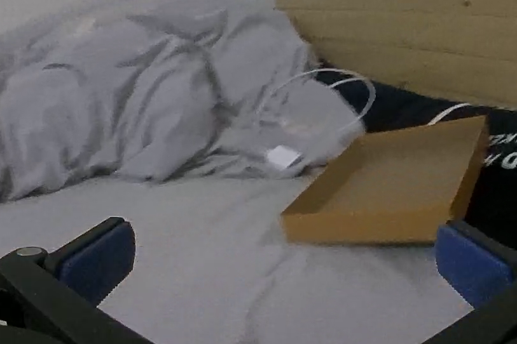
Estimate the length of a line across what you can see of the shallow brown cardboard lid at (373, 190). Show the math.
True size ≈ 26.2 cm
Opposite edges: (290, 204), (477, 175)
Size in pixels = √((477 - 290)² + (204 - 175)²) = 189 px
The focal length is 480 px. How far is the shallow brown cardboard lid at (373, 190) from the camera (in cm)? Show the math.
Depth = focal length · true size / size in pixels = 480 · 26.2 / 189 = 66.5 cm
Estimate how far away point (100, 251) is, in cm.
11.1
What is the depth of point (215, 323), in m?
0.452
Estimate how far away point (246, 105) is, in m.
1.033
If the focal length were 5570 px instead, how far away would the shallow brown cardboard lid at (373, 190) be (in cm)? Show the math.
Depth = focal length · true size / size in pixels = 5570 · 26.2 / 189 = 772.1 cm
